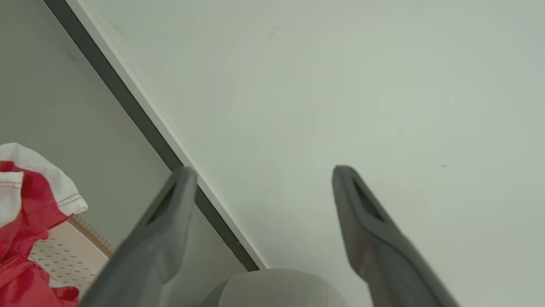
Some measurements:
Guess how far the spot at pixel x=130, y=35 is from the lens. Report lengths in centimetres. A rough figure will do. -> about 64 centimeters
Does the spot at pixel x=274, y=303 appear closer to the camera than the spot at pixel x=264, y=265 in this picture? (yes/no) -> yes
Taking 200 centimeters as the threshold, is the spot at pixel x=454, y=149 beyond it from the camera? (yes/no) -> no
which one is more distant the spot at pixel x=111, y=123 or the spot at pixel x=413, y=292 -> the spot at pixel x=111, y=123
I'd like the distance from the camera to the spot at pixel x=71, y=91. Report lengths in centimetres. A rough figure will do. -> about 62 centimeters
